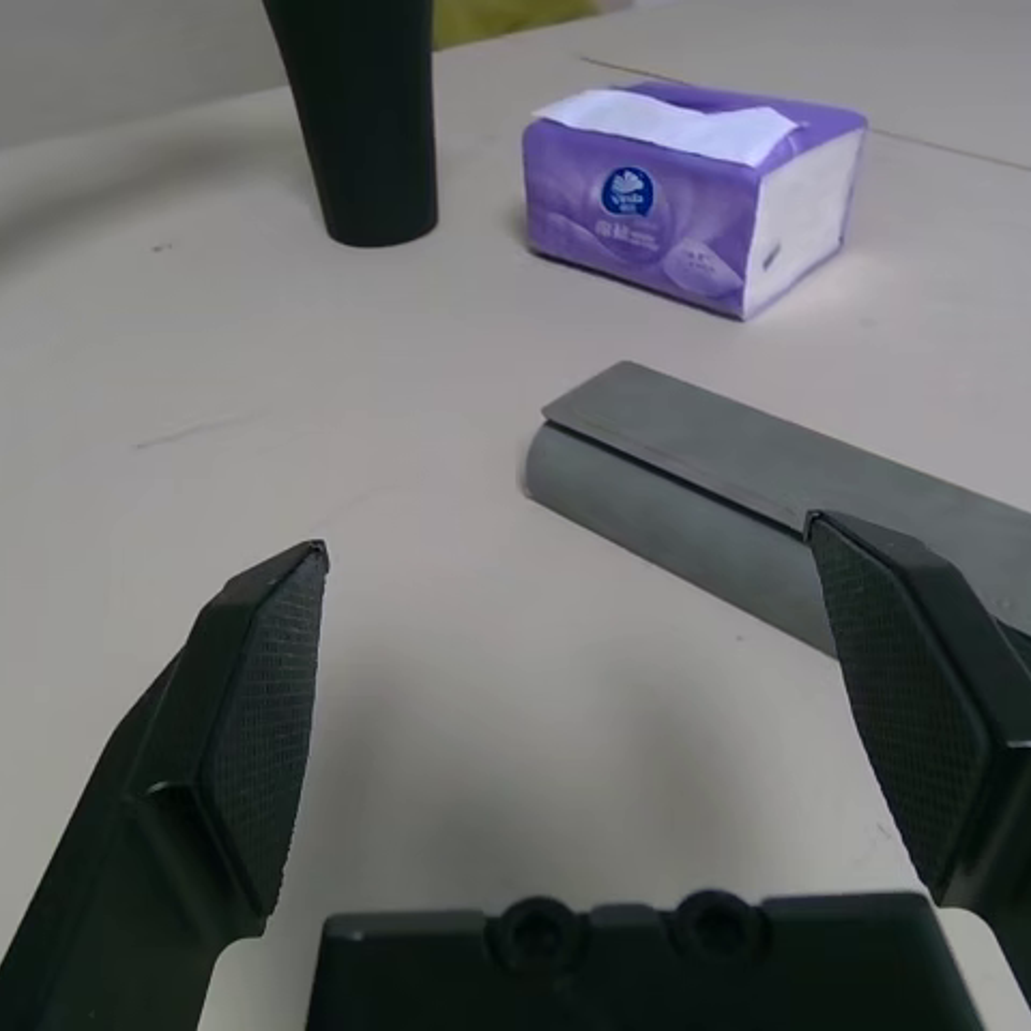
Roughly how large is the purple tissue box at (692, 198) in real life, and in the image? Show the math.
Physical span ≈ 14.7 cm
Endpoints: (525, 174), (844, 220)
Span in pixels = sqrt((844 - 525)^2 + (220 - 174)^2) = 322 px
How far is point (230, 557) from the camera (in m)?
0.265
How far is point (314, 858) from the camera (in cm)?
18.9
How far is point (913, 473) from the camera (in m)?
0.224
